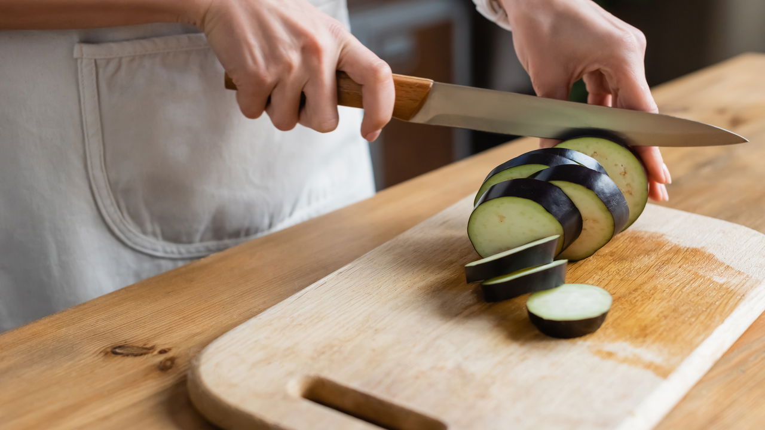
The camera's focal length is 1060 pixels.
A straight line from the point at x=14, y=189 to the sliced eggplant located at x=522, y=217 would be 33.6 cm long.
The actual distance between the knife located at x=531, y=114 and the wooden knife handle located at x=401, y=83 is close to 8.7 cm.
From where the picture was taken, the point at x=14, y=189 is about 70.2 cm away.
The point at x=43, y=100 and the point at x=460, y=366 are 33.4 cm apart.
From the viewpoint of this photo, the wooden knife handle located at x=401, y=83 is 67.0 cm away.
